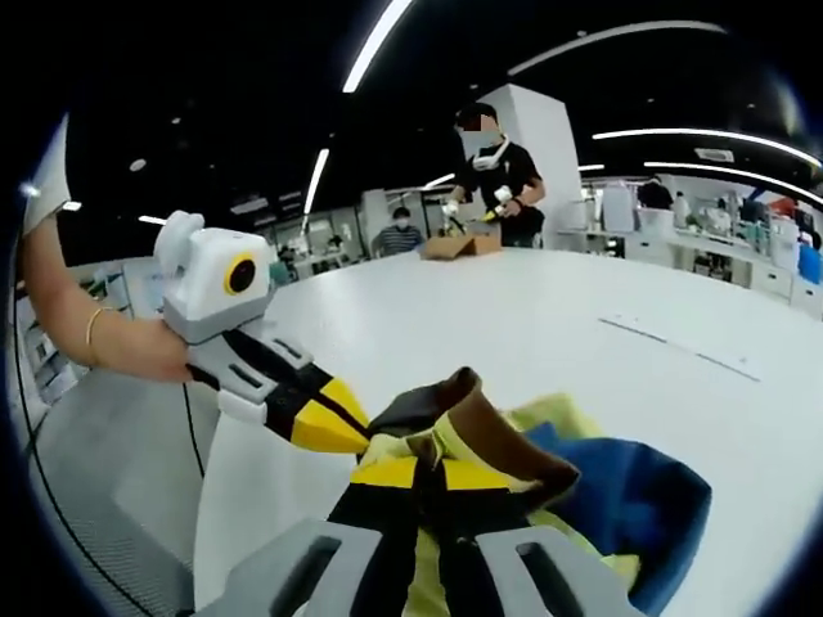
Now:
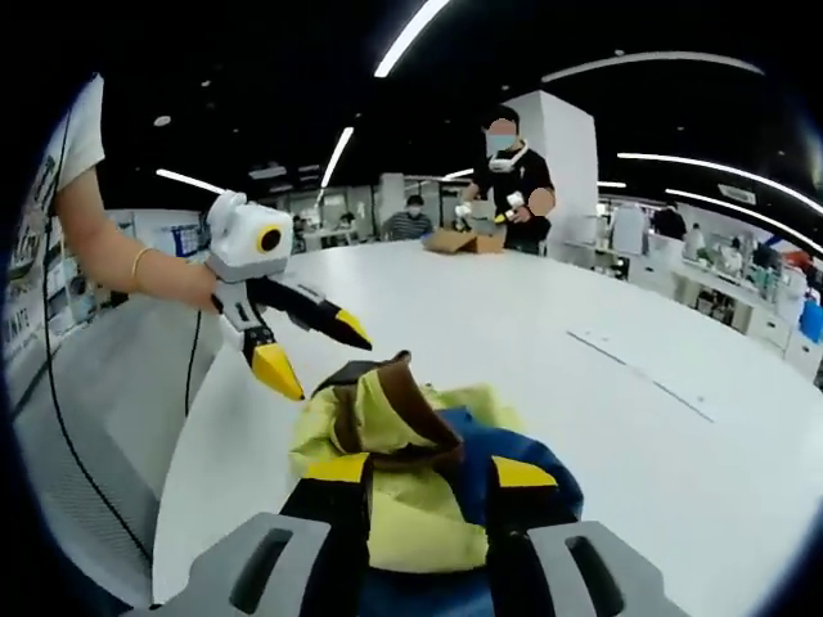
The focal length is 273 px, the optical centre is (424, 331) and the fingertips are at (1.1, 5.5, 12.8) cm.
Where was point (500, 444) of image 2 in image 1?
[602, 456]
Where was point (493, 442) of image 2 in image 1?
[593, 456]
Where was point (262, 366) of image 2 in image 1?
[308, 433]
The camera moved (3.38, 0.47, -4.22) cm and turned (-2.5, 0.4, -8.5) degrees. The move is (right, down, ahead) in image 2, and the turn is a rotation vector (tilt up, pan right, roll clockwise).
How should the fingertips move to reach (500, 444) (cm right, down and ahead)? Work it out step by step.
Same point in image 1: (602, 456)
Lens distortion: too large to triangulate
Estimated depth ≈ 14.6 cm
Right of the camera ≈ 4.5 cm
Down from the camera ≈ 6.6 cm
From the fingertips = (right, down, depth) − fingertips = (4.5, 6.6, 14.6) − (1.1, 5.5, 12.8) = (3.4, 1.1, 1.8) cm
If I closed now, would that point be between the fingertips? no
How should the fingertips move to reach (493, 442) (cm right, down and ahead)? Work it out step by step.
Same point in image 1: (593, 456)
Lens distortion: too large to triangulate
Estimated depth ≈ 14.6 cm
Right of the camera ≈ 4.0 cm
Down from the camera ≈ 6.5 cm
From the fingertips = (right, down, depth) − fingertips = (4.0, 6.5, 14.6) − (1.1, 5.5, 12.8) = (2.9, 1.0, 1.8) cm
If I closed now, would that point be between the fingertips? no
